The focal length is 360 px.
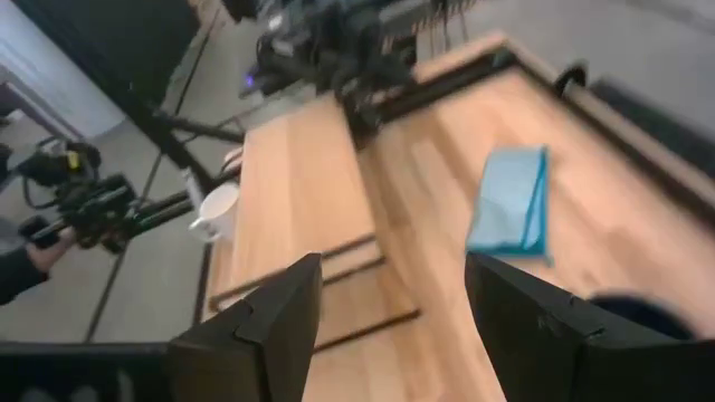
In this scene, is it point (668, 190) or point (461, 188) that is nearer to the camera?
point (668, 190)

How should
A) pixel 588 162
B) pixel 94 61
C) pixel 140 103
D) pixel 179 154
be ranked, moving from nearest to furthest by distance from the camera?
pixel 588 162
pixel 94 61
pixel 140 103
pixel 179 154

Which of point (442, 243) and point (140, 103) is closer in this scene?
point (442, 243)

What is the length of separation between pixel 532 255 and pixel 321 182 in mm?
303

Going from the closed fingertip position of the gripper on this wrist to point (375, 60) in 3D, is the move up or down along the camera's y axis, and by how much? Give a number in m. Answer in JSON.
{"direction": "up", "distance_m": 0.248}

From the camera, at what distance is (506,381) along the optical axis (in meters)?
0.08

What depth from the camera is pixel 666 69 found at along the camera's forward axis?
5.857 feet

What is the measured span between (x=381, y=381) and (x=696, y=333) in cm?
31.7

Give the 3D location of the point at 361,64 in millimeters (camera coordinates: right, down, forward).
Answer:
(5, -229, 594)

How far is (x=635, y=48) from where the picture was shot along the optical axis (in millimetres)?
1960

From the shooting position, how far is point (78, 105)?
3116 millimetres

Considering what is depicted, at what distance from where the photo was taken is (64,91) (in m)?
3.04

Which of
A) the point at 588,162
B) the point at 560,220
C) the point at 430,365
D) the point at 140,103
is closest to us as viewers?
the point at 430,365

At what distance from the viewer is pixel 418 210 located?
0.61 m

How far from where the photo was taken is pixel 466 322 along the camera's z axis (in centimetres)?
46.0

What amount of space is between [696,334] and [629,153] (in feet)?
1.02

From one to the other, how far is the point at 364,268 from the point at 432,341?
149 millimetres

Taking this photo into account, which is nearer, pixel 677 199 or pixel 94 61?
pixel 677 199

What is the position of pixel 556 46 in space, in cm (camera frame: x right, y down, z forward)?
(123.0, -97.7, 222.5)

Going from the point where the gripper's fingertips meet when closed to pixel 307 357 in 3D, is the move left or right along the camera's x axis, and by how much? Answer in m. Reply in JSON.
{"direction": "left", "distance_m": 0.023}

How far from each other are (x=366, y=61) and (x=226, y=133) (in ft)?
1.16

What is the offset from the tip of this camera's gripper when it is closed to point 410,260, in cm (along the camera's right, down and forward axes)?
(6.9, 6.8, 44.2)

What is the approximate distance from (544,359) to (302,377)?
52 mm

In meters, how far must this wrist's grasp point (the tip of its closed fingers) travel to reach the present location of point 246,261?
0.39

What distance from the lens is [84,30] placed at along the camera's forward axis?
25.63 inches

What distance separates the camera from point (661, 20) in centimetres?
202.7

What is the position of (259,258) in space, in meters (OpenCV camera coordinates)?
(-0.124, 0.069, 0.455)
